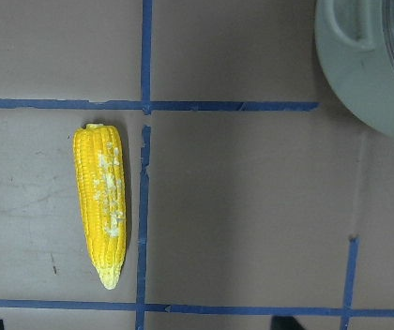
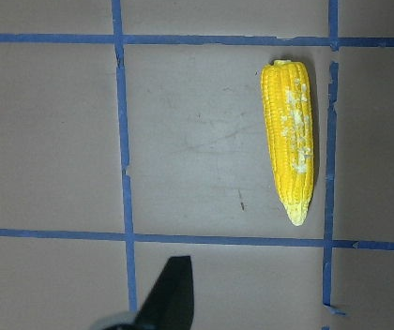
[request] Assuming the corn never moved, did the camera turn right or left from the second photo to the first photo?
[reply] right
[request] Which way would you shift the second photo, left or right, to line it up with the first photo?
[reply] left
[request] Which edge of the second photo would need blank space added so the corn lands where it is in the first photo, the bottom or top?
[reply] top
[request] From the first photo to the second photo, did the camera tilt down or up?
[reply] down
